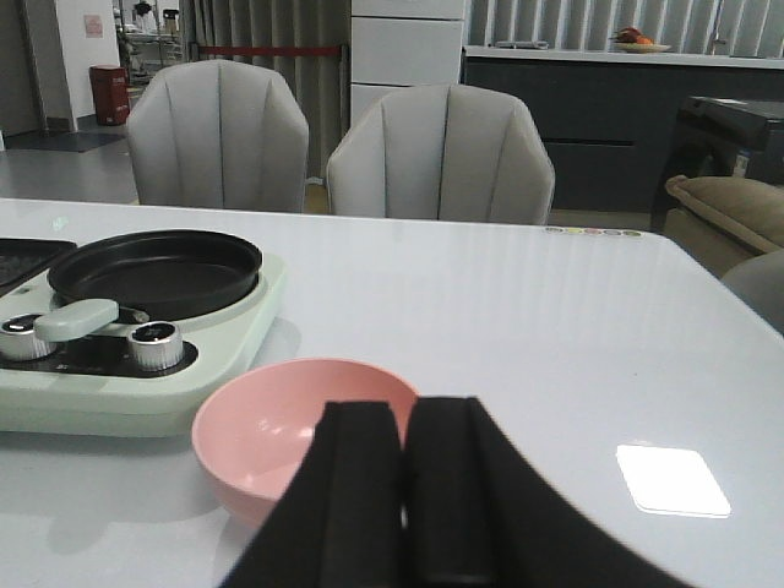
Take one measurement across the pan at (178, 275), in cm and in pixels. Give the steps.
Physical size ≈ 16.1 cm
Edges: (48, 275), (256, 275)
Apparent size = 256 − 48 = 208 px
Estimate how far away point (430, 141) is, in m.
1.348
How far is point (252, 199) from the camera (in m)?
1.809
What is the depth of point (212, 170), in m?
1.781
